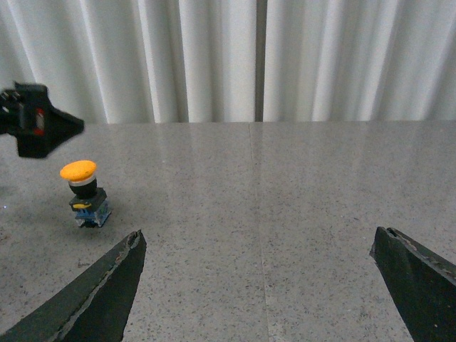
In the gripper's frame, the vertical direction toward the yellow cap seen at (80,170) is down.
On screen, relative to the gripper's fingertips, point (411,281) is lower.
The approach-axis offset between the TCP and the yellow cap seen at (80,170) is 7.7 in.
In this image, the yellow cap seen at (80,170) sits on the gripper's left.
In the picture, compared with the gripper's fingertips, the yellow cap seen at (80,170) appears higher.
